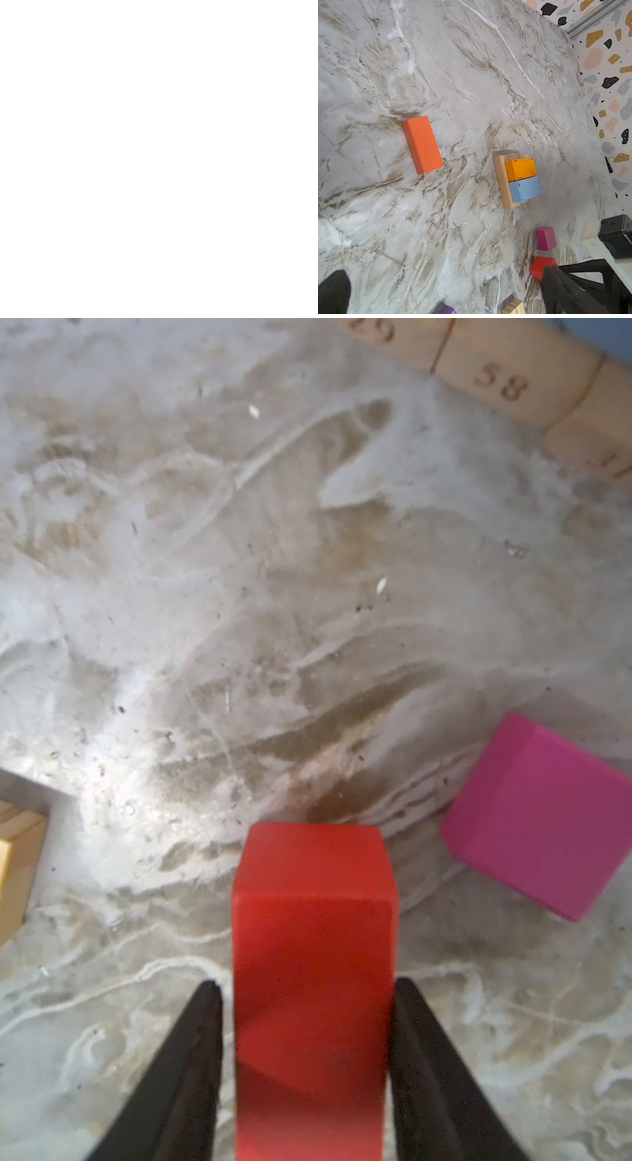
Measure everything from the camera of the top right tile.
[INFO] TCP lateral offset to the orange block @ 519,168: 11 cm right
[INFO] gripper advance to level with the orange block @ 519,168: 22 cm
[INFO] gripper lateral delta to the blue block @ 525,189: 12 cm right
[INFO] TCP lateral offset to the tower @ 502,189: 9 cm right
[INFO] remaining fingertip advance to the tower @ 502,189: 21 cm
